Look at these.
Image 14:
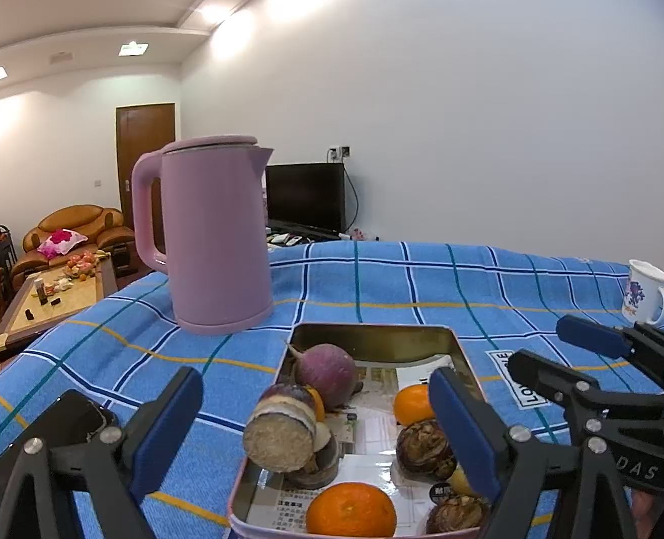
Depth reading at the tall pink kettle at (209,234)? The tall pink kettle at (209,234) sits about 316 millimetres away.
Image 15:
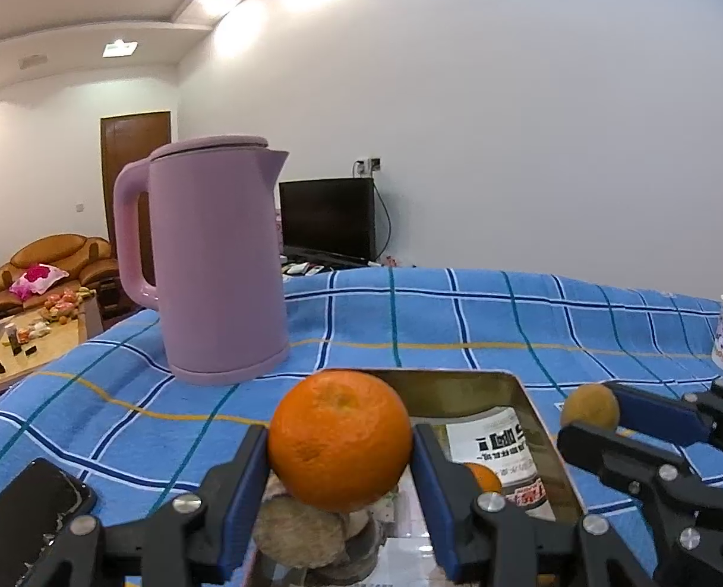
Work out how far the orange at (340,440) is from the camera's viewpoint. It's 94 millimetres away.
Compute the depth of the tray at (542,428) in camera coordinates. Its depth is about 191 millimetres.
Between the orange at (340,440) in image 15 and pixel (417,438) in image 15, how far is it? About 26 millimetres apart.
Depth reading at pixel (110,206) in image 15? 3342 millimetres from the camera.
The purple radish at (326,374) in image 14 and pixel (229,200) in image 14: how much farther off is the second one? Approximately 100 millimetres.
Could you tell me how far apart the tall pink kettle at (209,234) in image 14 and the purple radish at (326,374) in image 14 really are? That's roughly 201 millimetres.
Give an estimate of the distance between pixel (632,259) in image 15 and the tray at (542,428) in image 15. About 1349 millimetres.
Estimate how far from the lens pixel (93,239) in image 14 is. The camera is 2677 millimetres from pixel (93,239) in image 14.
